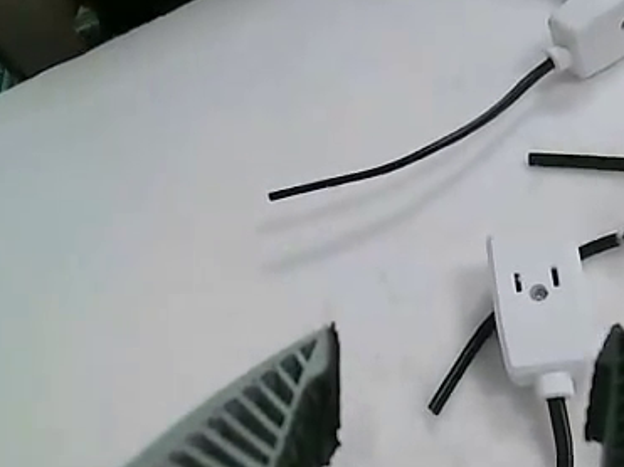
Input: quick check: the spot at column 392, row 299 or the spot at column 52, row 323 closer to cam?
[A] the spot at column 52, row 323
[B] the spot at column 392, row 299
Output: B
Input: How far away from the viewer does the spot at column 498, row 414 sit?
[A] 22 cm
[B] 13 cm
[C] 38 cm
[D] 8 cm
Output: A
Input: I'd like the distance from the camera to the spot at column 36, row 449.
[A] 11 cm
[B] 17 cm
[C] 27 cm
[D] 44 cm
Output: C
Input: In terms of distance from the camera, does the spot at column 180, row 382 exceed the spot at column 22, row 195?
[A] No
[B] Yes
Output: A
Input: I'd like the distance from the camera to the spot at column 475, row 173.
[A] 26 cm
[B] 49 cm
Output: A
